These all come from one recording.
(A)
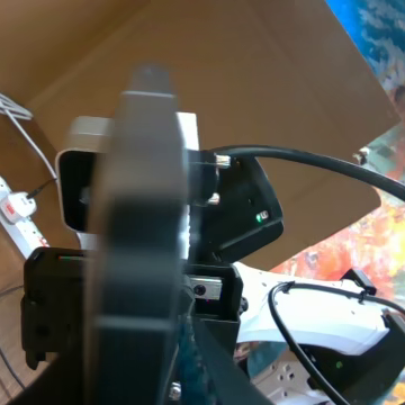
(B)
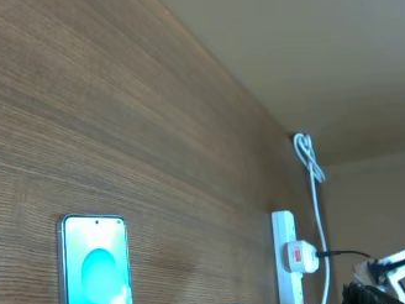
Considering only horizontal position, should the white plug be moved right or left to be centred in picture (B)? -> left
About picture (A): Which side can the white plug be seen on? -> left
